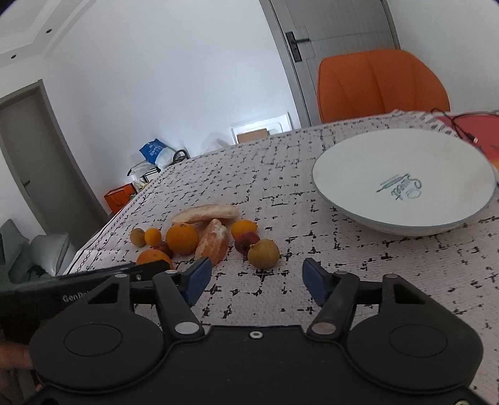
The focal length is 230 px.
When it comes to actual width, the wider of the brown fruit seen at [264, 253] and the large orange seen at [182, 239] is the large orange.
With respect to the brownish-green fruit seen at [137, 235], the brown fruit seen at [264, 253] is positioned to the right in the frame.
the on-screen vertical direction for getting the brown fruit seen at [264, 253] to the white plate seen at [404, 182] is up
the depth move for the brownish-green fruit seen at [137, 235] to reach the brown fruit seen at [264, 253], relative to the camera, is closer
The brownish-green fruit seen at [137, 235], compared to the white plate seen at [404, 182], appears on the left side in the image.
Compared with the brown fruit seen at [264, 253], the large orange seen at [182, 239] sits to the left in the photo.
